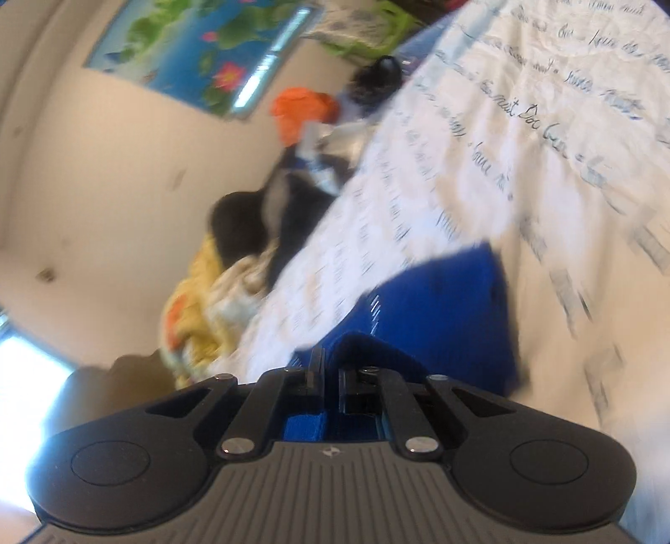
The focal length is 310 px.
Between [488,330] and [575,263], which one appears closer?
[575,263]

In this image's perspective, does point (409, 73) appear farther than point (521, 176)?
Yes

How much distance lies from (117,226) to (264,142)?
1280 millimetres

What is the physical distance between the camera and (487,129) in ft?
0.838

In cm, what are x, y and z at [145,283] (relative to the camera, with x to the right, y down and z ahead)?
(-144.6, 0.9, 214.0)

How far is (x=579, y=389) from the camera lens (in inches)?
4.51

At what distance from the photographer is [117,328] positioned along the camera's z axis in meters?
2.189

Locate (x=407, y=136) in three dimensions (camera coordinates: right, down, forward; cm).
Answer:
(11.4, -21.8, 42.4)

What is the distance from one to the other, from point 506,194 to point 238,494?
0.249 metres

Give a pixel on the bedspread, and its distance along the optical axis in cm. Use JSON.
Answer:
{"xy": [524, 147], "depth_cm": 20.4}

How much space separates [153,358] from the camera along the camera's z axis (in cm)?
188.8

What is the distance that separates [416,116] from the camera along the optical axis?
16.65 inches

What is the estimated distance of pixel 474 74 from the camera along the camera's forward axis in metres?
0.303

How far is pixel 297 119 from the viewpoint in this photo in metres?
1.280

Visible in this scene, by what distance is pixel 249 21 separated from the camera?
1617mm

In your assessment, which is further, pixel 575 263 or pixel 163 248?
pixel 163 248

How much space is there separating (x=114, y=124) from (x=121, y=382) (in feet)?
5.880

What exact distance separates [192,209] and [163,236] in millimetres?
303
